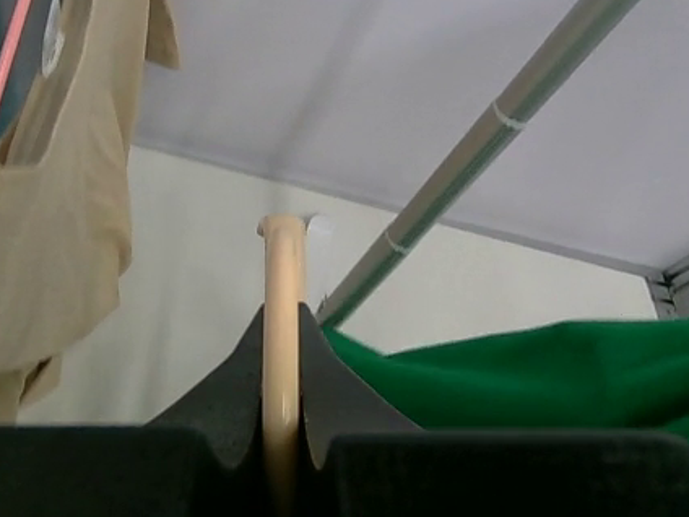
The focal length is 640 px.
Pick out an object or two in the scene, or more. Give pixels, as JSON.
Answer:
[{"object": "green t-shirt", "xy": [577, 384]}]

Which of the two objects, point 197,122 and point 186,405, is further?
point 197,122

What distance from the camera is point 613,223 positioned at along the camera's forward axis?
35.09 inches

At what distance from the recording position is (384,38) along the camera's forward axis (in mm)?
599

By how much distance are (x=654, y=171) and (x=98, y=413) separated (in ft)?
2.266

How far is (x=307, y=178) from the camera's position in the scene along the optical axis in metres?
0.765

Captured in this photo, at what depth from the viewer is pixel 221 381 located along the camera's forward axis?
97 mm

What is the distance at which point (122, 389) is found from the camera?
55.3 cm

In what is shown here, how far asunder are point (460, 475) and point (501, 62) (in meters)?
0.653

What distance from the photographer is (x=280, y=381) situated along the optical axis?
9.6cm

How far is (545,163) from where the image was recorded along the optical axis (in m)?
0.773

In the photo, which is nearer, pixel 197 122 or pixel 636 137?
pixel 197 122

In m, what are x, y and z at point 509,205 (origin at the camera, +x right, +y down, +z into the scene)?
(0.212, -0.069, 0.842)

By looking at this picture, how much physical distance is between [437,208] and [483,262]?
0.465 meters

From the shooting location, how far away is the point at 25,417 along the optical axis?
0.506m

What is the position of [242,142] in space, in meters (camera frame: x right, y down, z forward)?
(-0.115, -0.131, 0.707)

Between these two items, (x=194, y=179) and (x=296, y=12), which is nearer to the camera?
(x=296, y=12)

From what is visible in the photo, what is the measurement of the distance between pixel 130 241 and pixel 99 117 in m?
0.127
